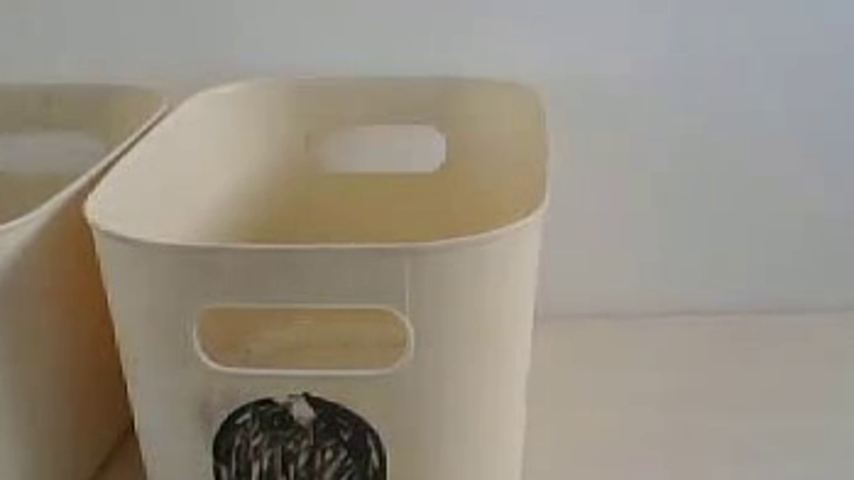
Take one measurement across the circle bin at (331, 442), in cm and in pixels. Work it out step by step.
Physical span ≈ 15.5 cm
Opposite edges: (116, 319), (532, 319)
Span in pixels = 532 − 116 = 416 px
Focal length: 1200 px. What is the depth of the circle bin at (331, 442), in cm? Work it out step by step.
Depth = focal length × physical span ÷ span in pixels = 1200 × 15.5 ÷ 416 = 44.7 cm
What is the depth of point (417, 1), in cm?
61.4
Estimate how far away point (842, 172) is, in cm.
64.9
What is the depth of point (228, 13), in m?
0.623
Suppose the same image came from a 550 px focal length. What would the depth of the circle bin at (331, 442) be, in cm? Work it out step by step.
Depth = focal length × physical span ÷ span in pixels = 550 × 15.5 ÷ 416 = 20.5 cm
